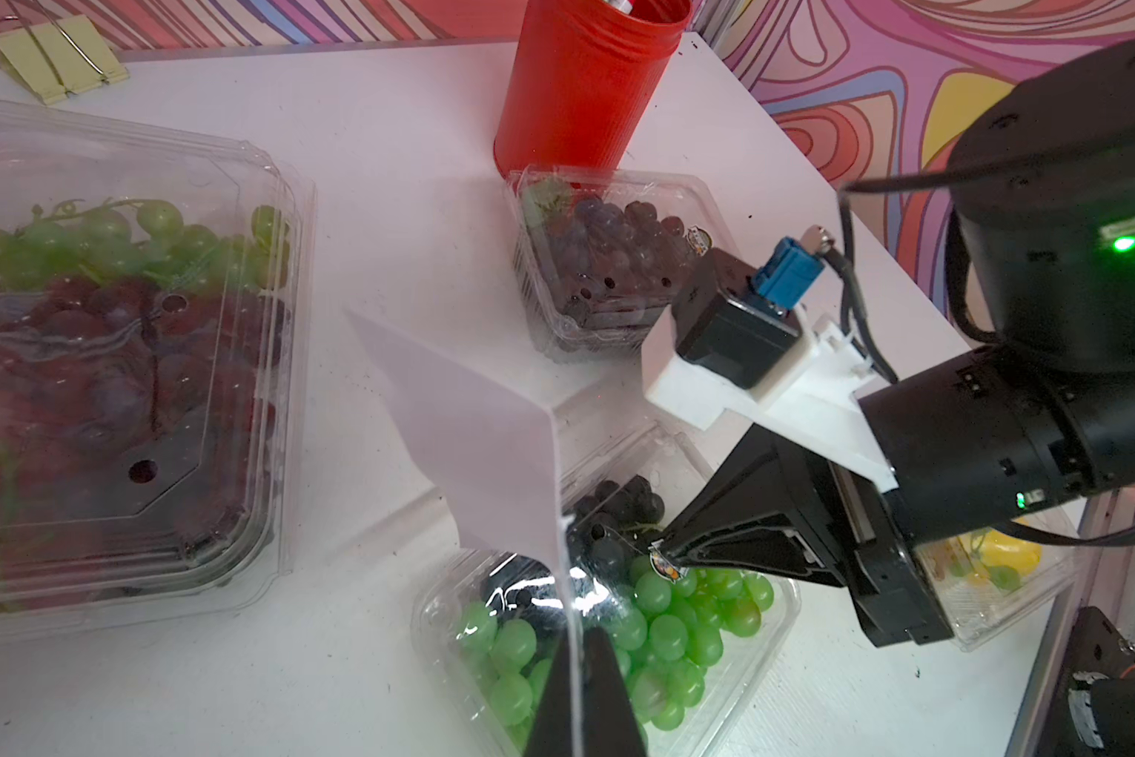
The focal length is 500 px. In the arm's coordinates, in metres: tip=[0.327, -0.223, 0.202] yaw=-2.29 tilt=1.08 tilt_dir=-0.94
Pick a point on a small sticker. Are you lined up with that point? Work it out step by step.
Small sticker: pixel (666, 564)
Where the gripper would land if lowered vertically: (435, 690)
Offset right in the image ≈ 0.100 m
Offset up in the image ≈ 0.051 m
Image right, in the arm's axes = (cos(yaw), sin(yaw)) = (cos(-2.29), sin(-2.29)) = (-0.659, -0.752)
Image up, in the arm's axes = (-sin(yaw), cos(yaw)) = (0.752, -0.659)
Move = offset right × image right + offset up × image up = 0.100 × (-0.659, -0.752) + 0.051 × (0.752, -0.659) = (-0.028, -0.109) m
Goal = tip + move = (0.327, -0.223) + (-0.028, -0.109) = (0.299, -0.332) m
Distance to move = √((-0.028)² + (-0.109)²) = 0.113 m
Lined up (within 0.02 m)? 0.113 ≥ 0.02, so no
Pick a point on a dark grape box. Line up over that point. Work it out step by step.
Dark grape box: pixel (605, 262)
Where the gripper would land if lowered vertically: (435, 690)
Offset right in the image ≈ 0.065 m
Offset up in the image ≈ 0.223 m
Image right, in the arm's axes = (cos(yaw), sin(yaw)) = (cos(-2.29), sin(-2.29)) = (-0.659, -0.752)
Image up, in the arm's axes = (-sin(yaw), cos(yaw)) = (0.752, -0.659)
Move = offset right × image right + offset up × image up = 0.065 × (-0.659, -0.752) + 0.223 × (0.752, -0.659) = (0.125, -0.196) m
Goal = tip + move = (0.327, -0.223) + (0.125, -0.196) = (0.452, -0.419) m
Distance to move = √(0.125² + (-0.196)²) = 0.232 m
Lined up to begin with (within 0.02 m)? 0.232 ≥ 0.02, so no
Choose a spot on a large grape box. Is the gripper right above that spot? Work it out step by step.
Large grape box: pixel (73, 355)
Where the gripper would land if lowered vertically: (435, 690)
Offset right in the image ≈ -0.166 m
Offset up in the image ≈ 0.105 m
Image right, in the arm's axes = (cos(yaw), sin(yaw)) = (cos(-2.29), sin(-2.29)) = (-0.659, -0.752)
Image up, in the arm's axes = (-sin(yaw), cos(yaw)) = (0.752, -0.659)
Move = offset right × image right + offset up × image up = -0.166 × (-0.659, -0.752) + 0.105 × (0.752, -0.659) = (0.188, 0.056) m
Goal = tip + move = (0.327, -0.223) + (0.188, 0.056) = (0.515, -0.167) m
Distance to move = √(0.188² + 0.056²) = 0.196 m
Lined up (within 0.02 m)? 0.196 ≥ 0.02, so no
